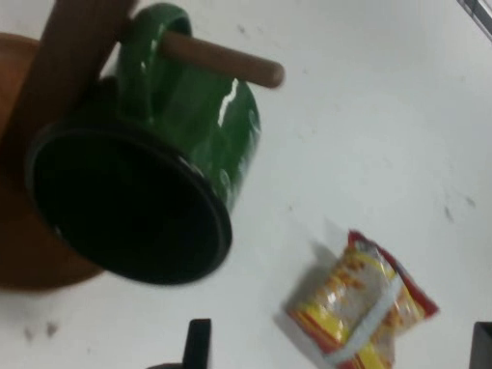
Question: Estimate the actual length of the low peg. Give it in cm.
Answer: 4.7cm.

